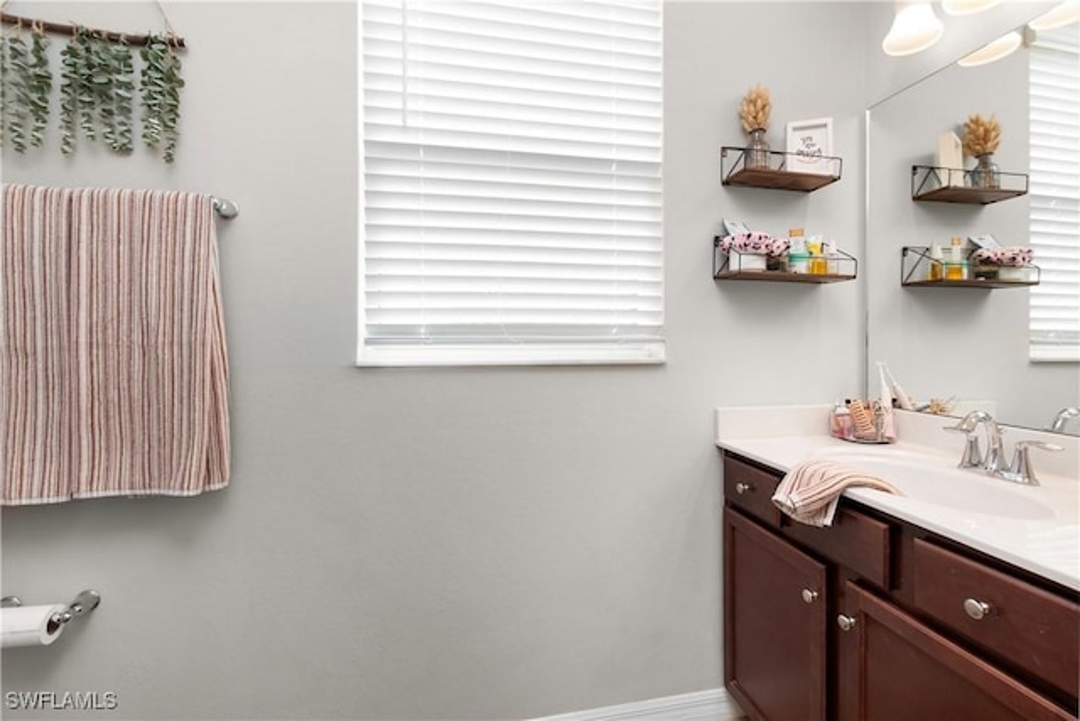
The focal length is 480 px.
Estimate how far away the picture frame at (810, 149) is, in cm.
149.6
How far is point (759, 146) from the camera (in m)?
1.458
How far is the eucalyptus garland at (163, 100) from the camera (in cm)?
117.3
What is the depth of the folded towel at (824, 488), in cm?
102.6
